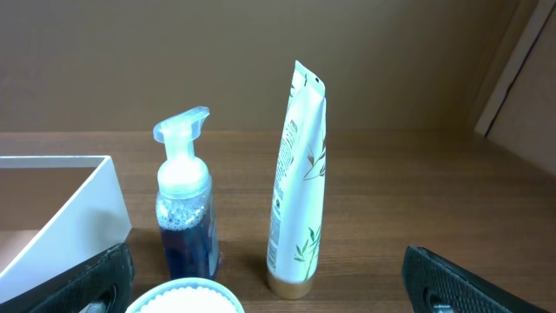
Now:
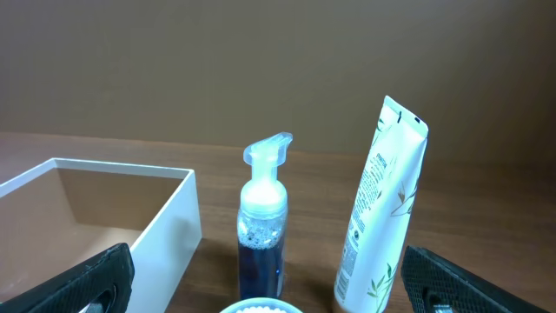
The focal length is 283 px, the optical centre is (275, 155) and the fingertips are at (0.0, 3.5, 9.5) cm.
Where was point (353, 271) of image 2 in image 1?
[278, 240]
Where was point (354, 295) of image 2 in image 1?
[282, 262]
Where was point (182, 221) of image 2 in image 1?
[101, 212]
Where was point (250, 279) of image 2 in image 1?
[178, 263]
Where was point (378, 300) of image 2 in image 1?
[305, 264]
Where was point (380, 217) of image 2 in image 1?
[295, 182]
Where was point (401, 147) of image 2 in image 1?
[307, 110]
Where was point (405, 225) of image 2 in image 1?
[321, 188]
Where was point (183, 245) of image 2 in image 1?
[106, 237]
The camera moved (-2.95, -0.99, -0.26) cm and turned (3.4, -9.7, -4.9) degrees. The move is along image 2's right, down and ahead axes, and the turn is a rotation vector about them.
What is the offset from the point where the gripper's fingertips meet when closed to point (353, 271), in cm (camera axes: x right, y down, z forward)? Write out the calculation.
Match in image 1: (278, 240)
Lens distortion: small
Corrected for the turn = (278, 240) rotated by (-3.4, 9.7, 4.9) degrees = (319, 262)
Shift in x = 319 - 353 = -34 px
Pixels from centre = 319 - 275 = 44 px
Depth = (focal length * move right - pixels from centre * move ahead) / shift = (283 * (-2.95) - 44 * (-0.26)) / (-34) = (-834.85 - (-11.44)) / (-34) = -823.41 / (-34) = 24.2 cm
Right of the camera = (x - centre x) * depth / focal length = (353 - 275) * 24.2 / 283 = 6.7 cm
Down from the camera = (y - centre y) * depth / focal length = (271 - 155) * 24.2 / 283 = 9.9 cm
Offset = (right, down, depth) - fingertips = (6.7, 9.9, 24.2) - (0.0, 3.5, 9.5) = (6.7, 6.4, 14.7) cm
Is that point where the fingertips would close? no
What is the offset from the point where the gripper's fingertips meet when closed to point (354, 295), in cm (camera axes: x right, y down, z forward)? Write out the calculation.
Match in image 1: (282, 262)
Lens distortion: small
Corrected for the turn = (282, 262) rotated by (-3.4, 9.7, 4.9) degrees = (321, 286)
Shift in x = 321 - 354 = -33 px
Pixels from centre = 321 - 275 = 46 px
Depth = (focal length * move right - pixels from centre * move ahead) / shift = (283 * (-2.95) - 46 * (-0.26)) / (-33) = (-834.85 - (-11.96)) / (-33) = -822.89 / (-33) = 24.9 cm
Right of the camera = (x - centre x) * depth / focal length = (354 - 275) * 24.9 / 283 = 7.0 cm
Down from the camera = (y - centre y) * depth / focal length = (295 - 155) * 24.9 / 283 = 12.3 cm
Offset = (right, down, depth) - fingertips = (7.0, 12.3, 24.9) - (0.0, 3.5, 9.5) = (7.0, 8.8, 15.4) cm
Is that point where the fingertips would close? no
